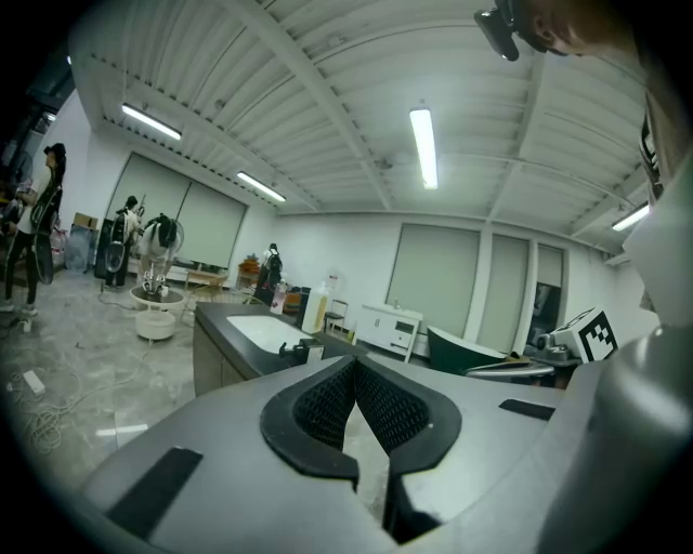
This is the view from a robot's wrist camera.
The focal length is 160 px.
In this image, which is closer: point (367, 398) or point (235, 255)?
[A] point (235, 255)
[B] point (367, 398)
B

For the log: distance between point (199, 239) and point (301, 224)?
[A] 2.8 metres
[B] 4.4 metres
A

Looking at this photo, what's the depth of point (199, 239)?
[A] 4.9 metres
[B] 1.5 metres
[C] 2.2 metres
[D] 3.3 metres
D

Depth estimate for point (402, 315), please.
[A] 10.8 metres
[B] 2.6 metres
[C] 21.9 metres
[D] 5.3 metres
B

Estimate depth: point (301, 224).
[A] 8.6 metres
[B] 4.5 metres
B

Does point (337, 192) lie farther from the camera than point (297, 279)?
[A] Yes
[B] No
B

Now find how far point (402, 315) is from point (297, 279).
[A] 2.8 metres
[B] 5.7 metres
A

